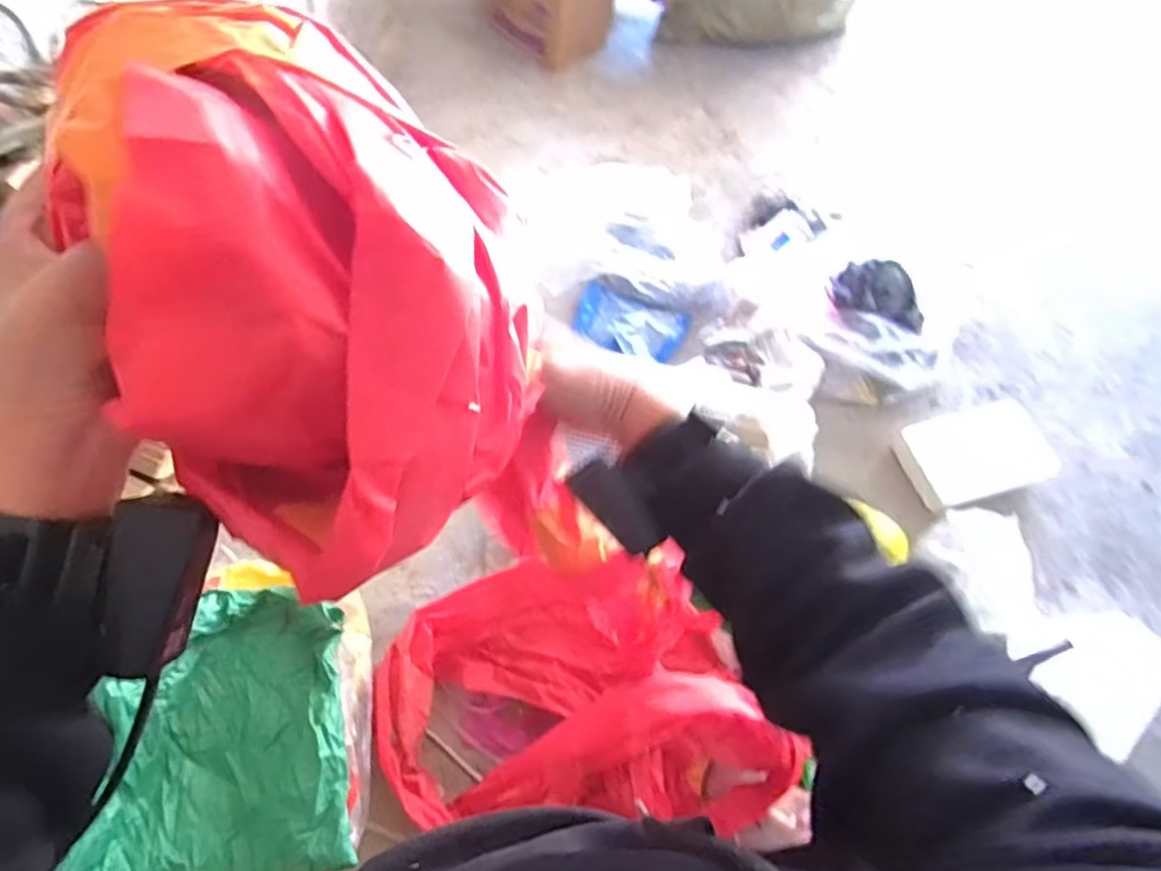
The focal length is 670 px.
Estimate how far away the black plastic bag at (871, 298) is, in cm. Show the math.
Endpoints: (830, 288), (923, 315)
Actual size ≈ 24.5 cm
Size in the image = √((923 − 830)² + (315 − 288)²) = 97 px
Depth = focal length × actual size / size in the image = 670 × 24.5 / 97 = 169.2 cm
